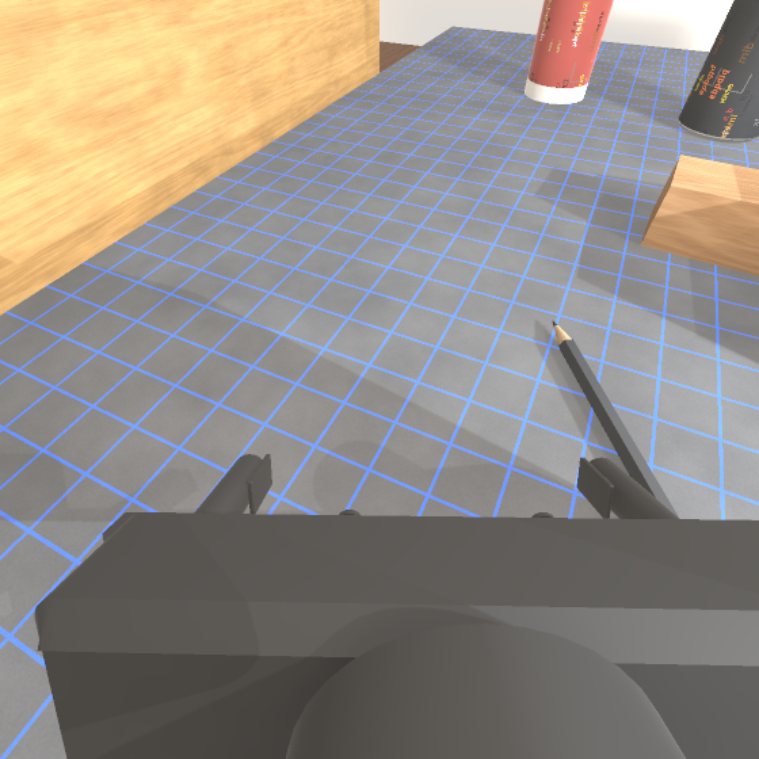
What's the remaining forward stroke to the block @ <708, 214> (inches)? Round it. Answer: About 7 inches
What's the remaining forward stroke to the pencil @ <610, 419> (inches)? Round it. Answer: About 3 inches
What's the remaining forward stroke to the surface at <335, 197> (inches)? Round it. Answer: About 10 inches
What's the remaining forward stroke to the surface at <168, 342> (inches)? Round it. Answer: About 5 inches
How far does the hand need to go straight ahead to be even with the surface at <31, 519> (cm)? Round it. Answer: About 3 centimetres
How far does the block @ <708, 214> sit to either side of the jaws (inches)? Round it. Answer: Right 7 inches
